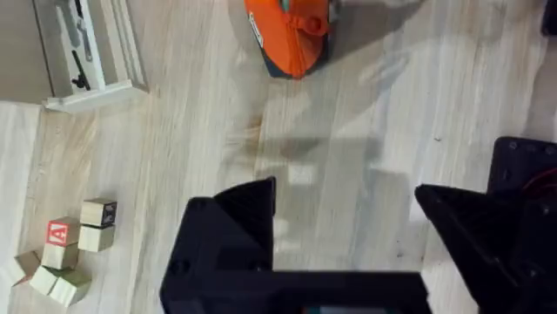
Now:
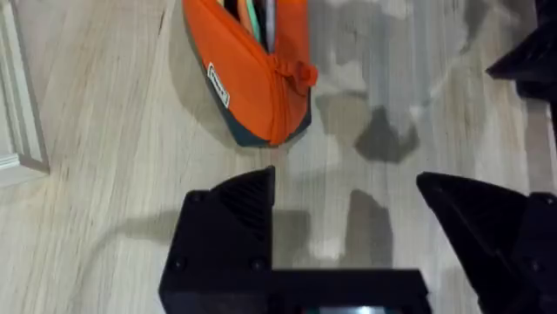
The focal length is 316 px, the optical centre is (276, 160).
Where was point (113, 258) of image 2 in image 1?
[188, 149]
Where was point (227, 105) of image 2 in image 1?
[262, 45]
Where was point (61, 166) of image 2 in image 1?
[155, 88]
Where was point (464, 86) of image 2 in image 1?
[483, 25]
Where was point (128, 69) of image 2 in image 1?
[195, 16]
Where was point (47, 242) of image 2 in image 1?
[150, 136]
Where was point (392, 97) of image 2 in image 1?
[406, 36]
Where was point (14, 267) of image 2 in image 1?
[133, 149]
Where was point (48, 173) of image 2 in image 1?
[148, 92]
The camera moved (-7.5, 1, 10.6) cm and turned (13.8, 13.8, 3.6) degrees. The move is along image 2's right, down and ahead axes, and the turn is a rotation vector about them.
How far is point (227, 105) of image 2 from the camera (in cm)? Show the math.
Match in image 1: (262, 45)
Lens distortion: small
With the camera's turn undone = (262, 45) rotated by (-13.8, -13.8, -3.6) degrees = (181, 126)
Shift in x = 181 − 227 = -46 px
Pixels from centre = 181 − 276 = -95 px
Depth = (focal length × move right − pixels from centre × move ahead) / shift = (316 × (-7.5) − (-95) × 10.6) / (-46) = (-2370 − (-1007)) / (-46) = -1363 / (-46) = 29.6 cm
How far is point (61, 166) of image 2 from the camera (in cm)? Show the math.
Match in image 1: (155, 88)
Lens distortion: small
With the camera's turn undone = (155, 88) rotated by (-13.8, -13.8, -3.6) degrees = (59, 172)
Shift in y = 172 − 166 = 6 px, too small to triangulate
Depth ≈ 28.7 cm
